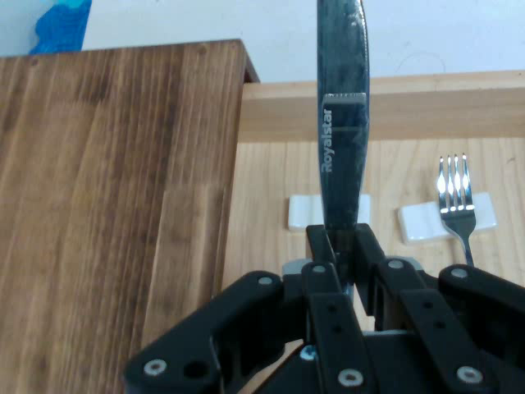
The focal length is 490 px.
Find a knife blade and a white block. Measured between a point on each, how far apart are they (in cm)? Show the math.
Knife blade: pixel (343, 69), depth ≈ 16.6 cm
White block: pixel (420, 219), depth ≈ 42.0 cm
Offset in the image plane ≈ 12.2 cm
Depth offset = 42.0 - 16.6 = 25.4 cm
Total distance = √(offset in the image plane² + depth offset²) = √(12.2² + 25.4²) = 28.2 cm
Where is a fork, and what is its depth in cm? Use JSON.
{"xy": [456, 208], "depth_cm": 40.9}
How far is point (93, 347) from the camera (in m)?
0.351
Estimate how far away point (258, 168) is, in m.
0.489
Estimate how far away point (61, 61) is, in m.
0.444
